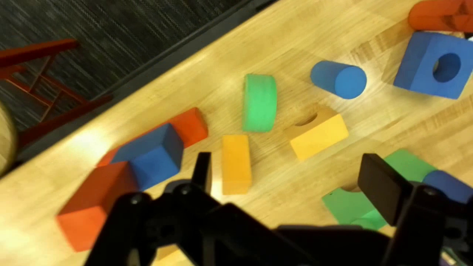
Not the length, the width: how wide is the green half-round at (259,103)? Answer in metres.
0.043
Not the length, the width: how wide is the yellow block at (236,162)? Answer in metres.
0.041
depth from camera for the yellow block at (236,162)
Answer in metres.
0.374
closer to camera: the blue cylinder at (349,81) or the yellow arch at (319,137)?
blue cylinder
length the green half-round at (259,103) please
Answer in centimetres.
7.6
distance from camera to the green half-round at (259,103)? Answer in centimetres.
34.1
